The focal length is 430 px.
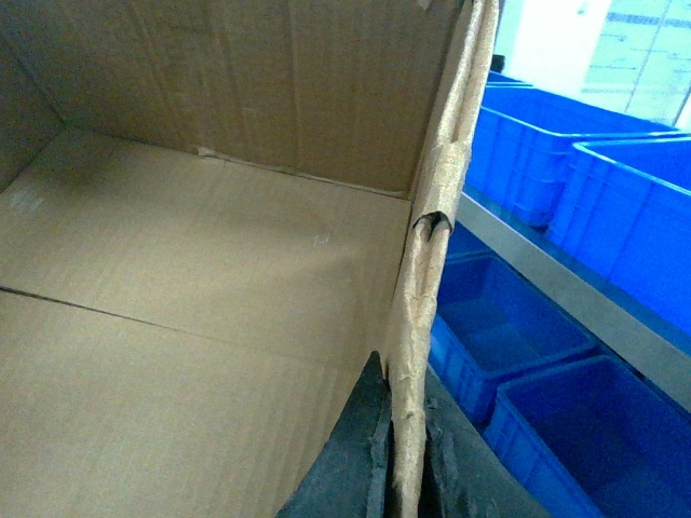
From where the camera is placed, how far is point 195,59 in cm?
27.0

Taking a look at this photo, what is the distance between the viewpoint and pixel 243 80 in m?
0.276

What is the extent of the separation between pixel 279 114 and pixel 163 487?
235mm

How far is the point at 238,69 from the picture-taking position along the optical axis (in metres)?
0.270

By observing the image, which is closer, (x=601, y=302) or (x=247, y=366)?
(x=247, y=366)

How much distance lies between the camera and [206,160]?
0.346 metres

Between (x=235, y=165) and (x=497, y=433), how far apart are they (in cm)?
83.9

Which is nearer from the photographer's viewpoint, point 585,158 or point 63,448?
point 63,448

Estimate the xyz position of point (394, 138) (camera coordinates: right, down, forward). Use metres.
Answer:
(0.027, -0.083, 0.279)

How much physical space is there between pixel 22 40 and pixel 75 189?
100mm

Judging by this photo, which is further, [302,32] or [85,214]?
[85,214]

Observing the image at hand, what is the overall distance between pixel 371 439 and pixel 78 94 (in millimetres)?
364

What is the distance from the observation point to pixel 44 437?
0.234 meters

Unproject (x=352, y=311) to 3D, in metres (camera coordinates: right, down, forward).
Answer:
(0.000, 0.028, 0.278)

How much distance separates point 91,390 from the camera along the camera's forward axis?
25.0 cm

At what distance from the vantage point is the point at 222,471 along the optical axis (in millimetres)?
226

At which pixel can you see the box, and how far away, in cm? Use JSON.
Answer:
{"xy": [215, 270], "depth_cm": 29.8}

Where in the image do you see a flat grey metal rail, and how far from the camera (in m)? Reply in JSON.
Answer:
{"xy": [560, 286], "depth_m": 0.704}

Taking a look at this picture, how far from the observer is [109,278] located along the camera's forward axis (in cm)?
28.9
